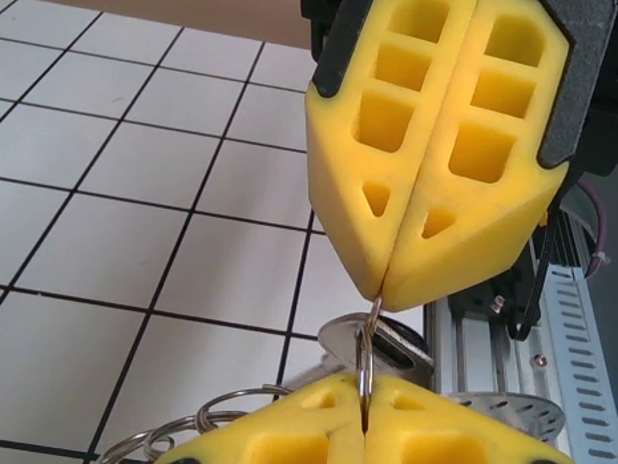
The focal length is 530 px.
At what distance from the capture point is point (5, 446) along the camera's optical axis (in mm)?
320

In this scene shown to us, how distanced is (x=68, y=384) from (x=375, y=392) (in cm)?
31.6

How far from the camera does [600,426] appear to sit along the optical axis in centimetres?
35.1

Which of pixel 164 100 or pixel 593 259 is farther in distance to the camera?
pixel 164 100

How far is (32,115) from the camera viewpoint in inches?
20.17

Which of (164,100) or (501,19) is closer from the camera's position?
(501,19)

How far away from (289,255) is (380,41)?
334 mm

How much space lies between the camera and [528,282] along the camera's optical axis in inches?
16.30

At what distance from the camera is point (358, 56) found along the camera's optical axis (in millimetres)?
99

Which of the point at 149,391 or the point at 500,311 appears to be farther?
the point at 500,311

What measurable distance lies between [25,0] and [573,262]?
0.68m

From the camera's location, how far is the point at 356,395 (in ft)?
0.27

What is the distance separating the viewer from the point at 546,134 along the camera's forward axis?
3.55 inches

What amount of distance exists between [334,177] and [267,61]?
55.5 cm

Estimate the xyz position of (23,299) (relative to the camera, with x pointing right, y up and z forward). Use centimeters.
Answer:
(-19.8, -4.7, 38.3)

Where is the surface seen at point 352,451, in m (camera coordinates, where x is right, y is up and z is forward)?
(0.006, -0.028, 0.067)

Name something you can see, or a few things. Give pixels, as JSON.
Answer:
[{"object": "keyring", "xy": [366, 355]}]

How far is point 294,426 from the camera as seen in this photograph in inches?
2.92
